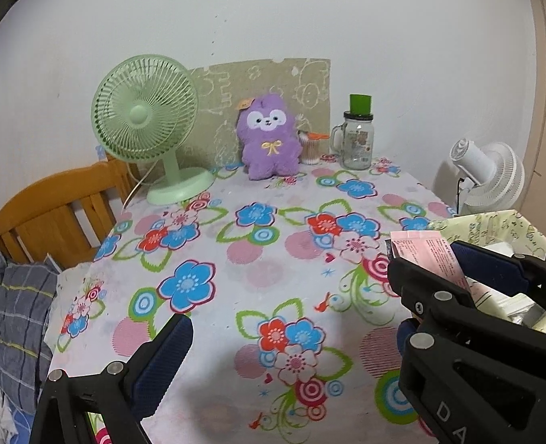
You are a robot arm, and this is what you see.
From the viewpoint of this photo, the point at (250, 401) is 7.0in away.
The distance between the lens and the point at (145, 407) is 2.4in.
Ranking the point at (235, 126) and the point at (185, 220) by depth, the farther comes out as the point at (235, 126).
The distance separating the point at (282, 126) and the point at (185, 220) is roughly 11.8in.
